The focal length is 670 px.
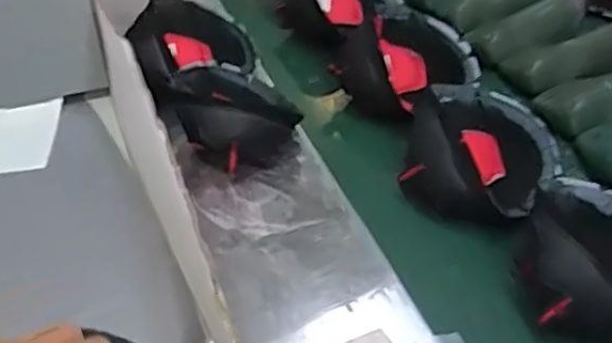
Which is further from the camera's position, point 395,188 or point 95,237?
point 395,188

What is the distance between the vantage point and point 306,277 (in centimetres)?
62.9

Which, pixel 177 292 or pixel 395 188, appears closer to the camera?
pixel 177 292

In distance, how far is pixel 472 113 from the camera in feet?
2.519

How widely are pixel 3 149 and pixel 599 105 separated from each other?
69.9 centimetres

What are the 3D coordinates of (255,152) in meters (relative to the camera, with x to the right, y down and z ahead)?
(-0.056, -0.021, 0.743)

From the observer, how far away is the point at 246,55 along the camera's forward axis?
0.901m

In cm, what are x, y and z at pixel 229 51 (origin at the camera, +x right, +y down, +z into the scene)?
(-10.4, -16.1, 90.2)

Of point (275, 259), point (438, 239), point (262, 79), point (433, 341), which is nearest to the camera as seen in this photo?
point (433, 341)

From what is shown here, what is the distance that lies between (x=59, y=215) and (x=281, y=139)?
248mm

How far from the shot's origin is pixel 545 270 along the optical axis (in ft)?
1.969

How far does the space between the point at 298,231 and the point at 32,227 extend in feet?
0.892

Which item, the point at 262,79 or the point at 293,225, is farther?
the point at 262,79

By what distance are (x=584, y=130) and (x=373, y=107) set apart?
0.257 m

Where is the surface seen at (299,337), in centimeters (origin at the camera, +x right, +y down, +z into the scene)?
(-0.6, 14.3, 58.0)

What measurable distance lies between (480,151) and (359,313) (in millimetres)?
254

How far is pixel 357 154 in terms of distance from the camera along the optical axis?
2.688 feet

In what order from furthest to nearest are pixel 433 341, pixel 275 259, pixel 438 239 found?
1. pixel 438 239
2. pixel 275 259
3. pixel 433 341

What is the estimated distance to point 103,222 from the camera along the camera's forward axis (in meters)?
0.684

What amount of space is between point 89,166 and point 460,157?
15.91 inches

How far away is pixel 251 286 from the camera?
619mm

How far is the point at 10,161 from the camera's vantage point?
73.6cm

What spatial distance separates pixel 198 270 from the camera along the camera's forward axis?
52.9 centimetres
